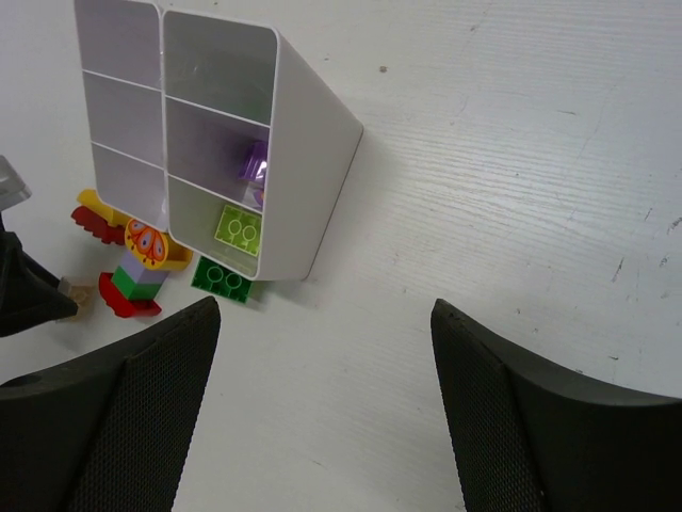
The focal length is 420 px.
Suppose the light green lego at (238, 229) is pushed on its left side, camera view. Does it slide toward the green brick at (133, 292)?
no
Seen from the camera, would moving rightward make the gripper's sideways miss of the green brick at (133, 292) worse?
yes
